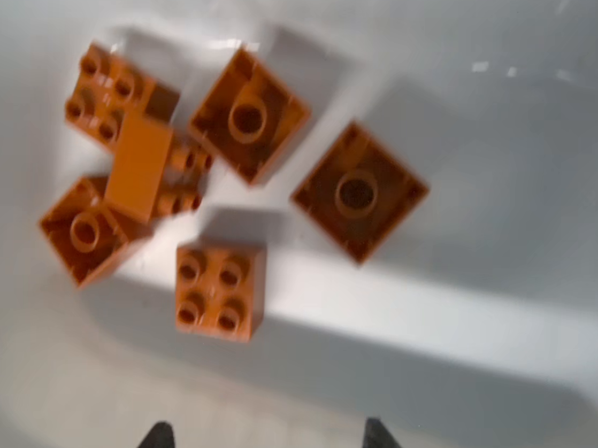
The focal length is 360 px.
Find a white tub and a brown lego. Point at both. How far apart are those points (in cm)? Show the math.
White tub: at (536, 39), depth ≈ 10.8 cm
Brown lego: at (361, 190), depth ≈ 12.1 cm
Difference in the image plane ≈ 6.3 cm
Depth difference = 12.1 - 10.8 = 1.3 cm
Distance = √(difference in the image plane² + depth difference²) = √(6.3² + 1.3²) = 6.4 cm
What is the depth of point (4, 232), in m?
0.15
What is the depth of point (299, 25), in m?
0.13
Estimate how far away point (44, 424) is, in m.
0.13
